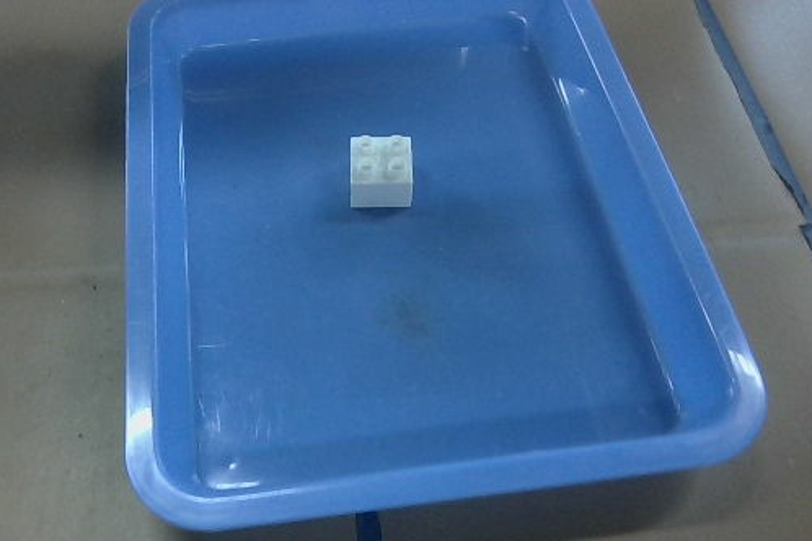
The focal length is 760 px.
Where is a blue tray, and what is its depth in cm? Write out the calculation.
Pixel: (522, 331)
Opposite edges: (128, 267), (678, 196)
Apparent span = √((678 − 128)² + (267 − 196)²) = 555 px
Real span ≈ 25.8 cm
Distance = focal length × real span / apparent span = 760 × 25.8 / 555 = 35.3 cm
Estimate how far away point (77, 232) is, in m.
0.394
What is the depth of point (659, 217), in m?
0.350
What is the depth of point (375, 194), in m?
0.387
